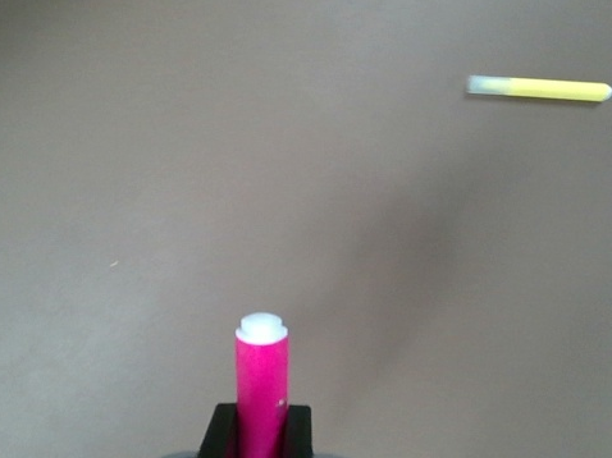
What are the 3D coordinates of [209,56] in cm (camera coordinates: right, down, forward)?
(-8.3, -14.7, 43.0)

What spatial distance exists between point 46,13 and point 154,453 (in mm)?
382

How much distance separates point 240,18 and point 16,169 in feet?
0.75

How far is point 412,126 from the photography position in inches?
17.68

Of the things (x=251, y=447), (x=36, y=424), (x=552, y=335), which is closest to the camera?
(x=251, y=447)

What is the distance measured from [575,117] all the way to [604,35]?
0.08 m

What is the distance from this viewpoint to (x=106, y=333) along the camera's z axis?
1.351 feet

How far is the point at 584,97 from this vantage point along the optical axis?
1.529 ft

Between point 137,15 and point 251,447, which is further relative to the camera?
point 137,15

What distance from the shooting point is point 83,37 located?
41.7 centimetres

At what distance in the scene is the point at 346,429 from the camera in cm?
43.3

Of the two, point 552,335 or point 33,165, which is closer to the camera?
point 33,165

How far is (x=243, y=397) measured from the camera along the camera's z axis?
5.61 inches

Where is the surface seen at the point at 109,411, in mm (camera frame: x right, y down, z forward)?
(-167, 155, 410)

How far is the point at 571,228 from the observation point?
1.524 feet

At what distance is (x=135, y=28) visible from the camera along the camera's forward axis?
16.64 inches

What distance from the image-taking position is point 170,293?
41.9cm

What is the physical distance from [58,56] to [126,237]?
6.30 inches

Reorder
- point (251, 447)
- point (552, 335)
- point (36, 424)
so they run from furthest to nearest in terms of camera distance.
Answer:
point (552, 335)
point (36, 424)
point (251, 447)

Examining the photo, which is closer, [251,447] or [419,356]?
[251,447]

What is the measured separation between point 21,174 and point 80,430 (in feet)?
0.72

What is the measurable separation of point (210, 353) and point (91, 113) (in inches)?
8.94

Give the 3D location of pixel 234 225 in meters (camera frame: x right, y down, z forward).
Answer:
(-0.061, -0.002, 0.428)
